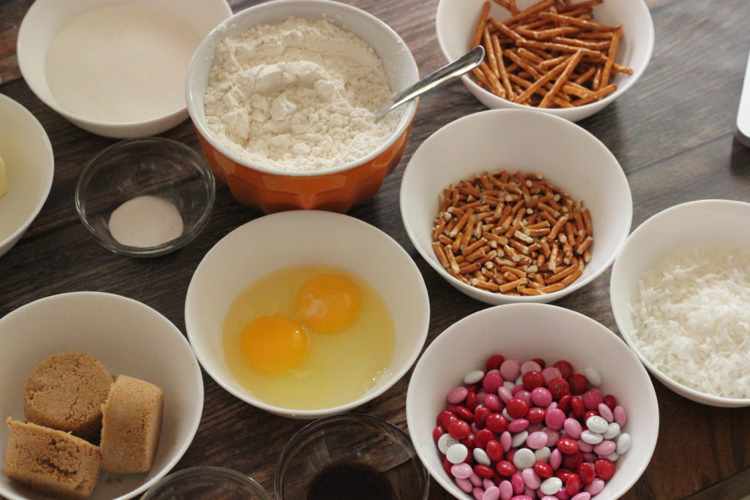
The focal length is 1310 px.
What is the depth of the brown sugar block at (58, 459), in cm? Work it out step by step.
Opposite edges: (6, 448), (99, 474)
Actual span ≈ 5.8 cm
Span in pixels = √((99 - 6)² + (474 - 448)²) = 97 px
Distance from the camera = focal length × actual span / span in pixels = 1310 × 5.8 / 97 = 78.3 cm
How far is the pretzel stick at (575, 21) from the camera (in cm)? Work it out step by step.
Opposite edges: (539, 13), (612, 30)
Actual span ≈ 5.5 cm
Span in pixels = √((612 - 539)² + (30 - 13)²) = 75 px
Distance from the camera = focal length × actual span / span in pixels = 1310 × 5.5 / 75 = 96.1 cm
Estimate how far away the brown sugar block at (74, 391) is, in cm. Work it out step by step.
Opposite edges: (78, 352), (58, 430)
Actual span ≈ 4.9 cm
Span in pixels = √((78 - 58)² + (430 - 352)²) = 81 px
Distance from the camera = focal length × actual span / span in pixels = 1310 × 4.9 / 81 = 79.2 cm
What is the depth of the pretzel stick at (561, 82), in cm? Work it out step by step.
Opposite edges: (582, 50), (542, 108)
Actual span ≈ 5.0 cm
Span in pixels = √((582 - 542)² + (108 - 50)²) = 70 px
Distance from the camera = focal length × actual span / span in pixels = 1310 × 5.0 / 70 = 93.6 cm
